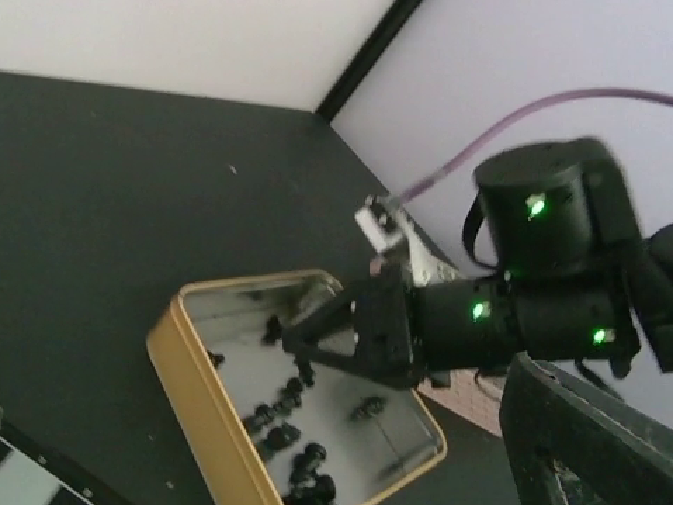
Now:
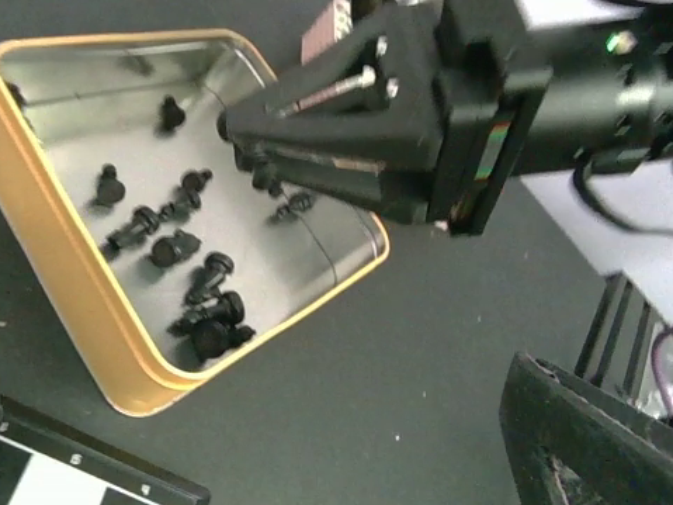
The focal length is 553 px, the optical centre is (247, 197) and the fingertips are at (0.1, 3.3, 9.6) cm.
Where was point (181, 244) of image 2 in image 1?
[289, 433]
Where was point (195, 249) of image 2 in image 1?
[296, 439]
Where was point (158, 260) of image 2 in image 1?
[271, 445]
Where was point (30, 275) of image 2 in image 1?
[186, 448]
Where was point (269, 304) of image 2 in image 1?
[351, 488]
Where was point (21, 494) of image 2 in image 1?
out of view
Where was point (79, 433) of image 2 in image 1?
out of view
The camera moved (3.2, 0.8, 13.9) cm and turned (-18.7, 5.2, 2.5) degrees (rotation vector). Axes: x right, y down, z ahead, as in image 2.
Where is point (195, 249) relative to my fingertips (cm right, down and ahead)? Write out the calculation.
Same point in image 1: (296, 439)
Lens distortion: small
Without the rotation = (296, 439) rotated by (18.7, -5.2, -2.5) degrees = (249, 243)
Parallax in x = 249 - 195 = 54 px
Pixels from centre = 249 - 247 = 2 px
Depth = (focal length × move right - pixels from centre × move ahead) / parallax = (553 × 3.2 - 2 × 13.9) / 54 = (1769.6 - 27.8) / 54 = 1741.8 / 54 = 32.3 cm
Right of the camera = (x - centre x) × depth / focal length = (195 - 247) × 32.3 / 553 = -3.0 cm
Down from the camera = (y - centre y) × depth / focal length = (249 - 197) × 32.3 / 553 = 3.0 cm
From the fingertips = (right, down, depth) - fingertips = (-3.0, 3.0, 32.3) - (0.1, 3.3, 9.6) = (-3.1, -0.3, 22.7) cm
Between the fingers? no
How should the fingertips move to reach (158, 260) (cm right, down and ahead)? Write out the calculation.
Same point in image 1: (271, 445)
Lens distortion: small
Without the rotation = (271, 445) rotated by (18.7, -5.2, -2.5) degrees = (227, 250)
Parallax in x = 227 - 158 = 69 px
Pixels from centre = 227 - 247 = -20 px
Depth = (focal length × move right - pixels from centre × move ahead) / parallax = (553 × 3.2 - (-20) × 13.9) / 69 = (1769.6 - (-278)) / 69 = 2047.6 / 69 = 29.7 cm
Right of the camera = (x - centre x) × depth / focal length = (158 - 247) × 29.7 / 553 = -4.8 cm
Down from the camera = (y - centre y) × depth / focal length = (260 - 197) × 29.7 / 553 = 3.4 cm
From the fingertips = (right, down, depth) - fingertips = (-4.8, 3.4, 29.7) - (0.1, 3.3, 9.6) = (-4.9, 0.1, 20.1) cm
Between the fingers? no
